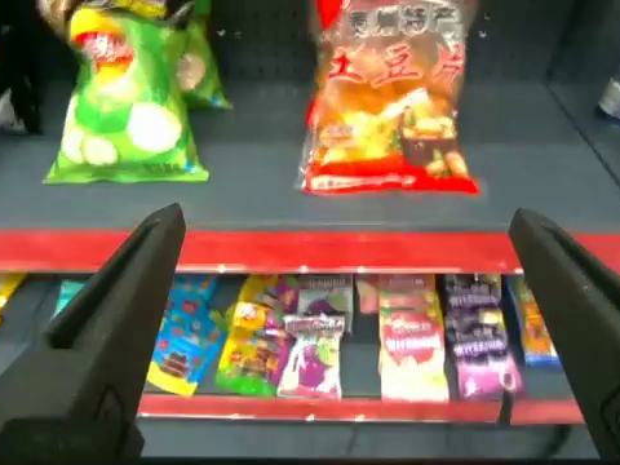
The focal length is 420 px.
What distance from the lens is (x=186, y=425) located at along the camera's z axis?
1.008m

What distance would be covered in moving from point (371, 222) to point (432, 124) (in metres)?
0.114

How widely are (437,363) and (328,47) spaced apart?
53.9 centimetres

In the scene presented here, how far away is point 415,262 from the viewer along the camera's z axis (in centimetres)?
40.2

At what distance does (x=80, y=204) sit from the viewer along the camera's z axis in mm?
426

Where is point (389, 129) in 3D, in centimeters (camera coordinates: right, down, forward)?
(7.8, -10.0, 41.3)

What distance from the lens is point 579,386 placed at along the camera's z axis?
0.094 metres

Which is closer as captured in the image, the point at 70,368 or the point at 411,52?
the point at 70,368

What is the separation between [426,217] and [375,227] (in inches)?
2.06

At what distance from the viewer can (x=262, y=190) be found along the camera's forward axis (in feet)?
1.430

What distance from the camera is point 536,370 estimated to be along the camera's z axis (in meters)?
0.719

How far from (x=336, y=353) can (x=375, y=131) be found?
43.1 centimetres

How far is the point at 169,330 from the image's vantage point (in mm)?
739

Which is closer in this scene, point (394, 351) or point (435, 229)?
point (435, 229)

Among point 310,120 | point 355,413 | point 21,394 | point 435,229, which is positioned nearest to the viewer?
point 21,394

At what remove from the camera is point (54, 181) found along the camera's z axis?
1.481 ft

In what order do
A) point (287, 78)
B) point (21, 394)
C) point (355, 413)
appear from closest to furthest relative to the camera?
point (21, 394), point (287, 78), point (355, 413)

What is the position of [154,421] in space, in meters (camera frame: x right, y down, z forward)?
(-0.377, 0.460, 1.019)

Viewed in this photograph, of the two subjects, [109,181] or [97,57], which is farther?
[109,181]

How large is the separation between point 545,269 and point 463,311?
725 mm

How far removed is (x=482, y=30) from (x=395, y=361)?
0.522 meters

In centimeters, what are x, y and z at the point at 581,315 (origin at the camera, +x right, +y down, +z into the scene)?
(6.1, 1.9, 9.2)

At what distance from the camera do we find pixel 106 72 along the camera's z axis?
0.403 m
